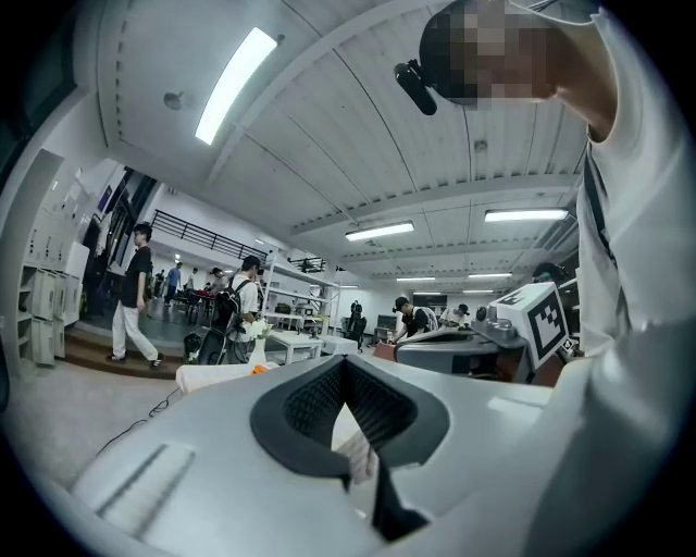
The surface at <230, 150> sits 4.5 feet from the camera.
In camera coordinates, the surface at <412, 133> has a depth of 4.1 feet.
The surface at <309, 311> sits 11.7 feet from the camera.
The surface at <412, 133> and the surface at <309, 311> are 11.5 feet apart.
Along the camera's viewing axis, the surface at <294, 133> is 4.5 feet out.
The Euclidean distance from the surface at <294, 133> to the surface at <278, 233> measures 7.1 feet.
